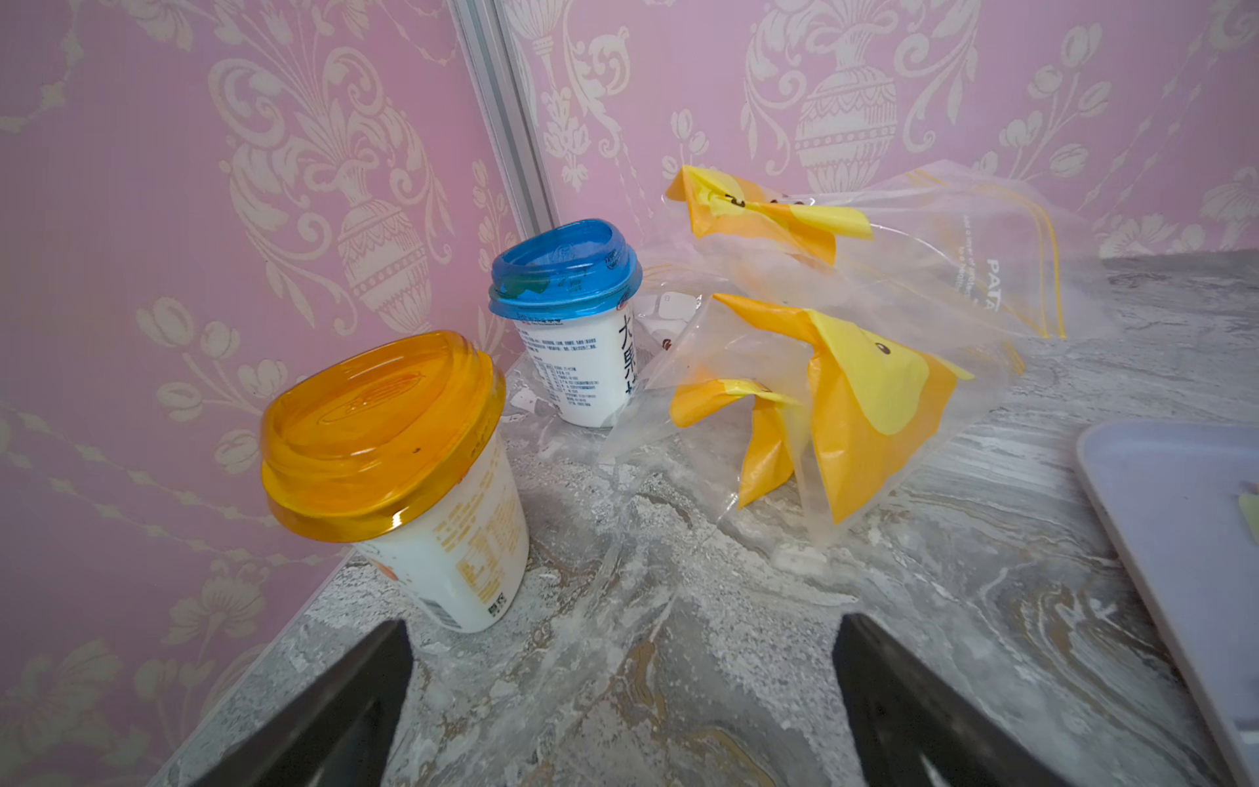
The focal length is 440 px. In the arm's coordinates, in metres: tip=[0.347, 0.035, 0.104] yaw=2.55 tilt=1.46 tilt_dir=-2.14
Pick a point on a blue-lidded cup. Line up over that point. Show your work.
Blue-lidded cup: pixel (572, 319)
Going straight down, the gripper lands: below the picture
Error right in the picture ~ -0.032 m
Error up in the picture ~ 0.176 m
Picture right, in the arm's axes = (cos(yaw), sin(yaw)) = (cos(2.55), sin(2.55)) = (-0.830, 0.558)
Picture up, in the arm's axes = (-sin(yaw), cos(yaw)) = (-0.558, -0.830)
Move = error right * picture right + error up * picture up = -0.032 * (-0.830, 0.558) + 0.176 * (-0.558, -0.830) = (-0.072, -0.164) m
Target = tip + move = (0.347, 0.035) + (-0.072, -0.164) = (0.275, -0.129) m
Distance to move = sqrt((-0.072)**2 + (-0.164)**2) = 0.179 m
Lined up before the move (within 0.02 m)? 0.179 >= 0.02, so no
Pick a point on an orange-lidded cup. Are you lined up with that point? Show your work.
Orange-lidded cup: pixel (389, 463)
Going straight down, the gripper lands: below the picture
Error right in the picture ~ -0.078 m
Error up in the picture ~ 0.057 m
Picture right, in the arm's axes = (cos(yaw), sin(yaw)) = (cos(2.55), sin(2.55)) = (-0.830, 0.558)
Picture up, in the arm's axes = (-sin(yaw), cos(yaw)) = (-0.558, -0.830)
Move = error right * picture right + error up * picture up = -0.078 * (-0.830, 0.558) + 0.057 * (-0.558, -0.830) = (0.033, -0.091) m
Target = tip + move = (0.347, 0.035) + (0.033, -0.091) = (0.380, -0.056) m
Distance to move = sqrt(0.033**2 + (-0.091)**2) = 0.097 m
Lined up (within 0.02 m)? 0.097 >= 0.02, so no
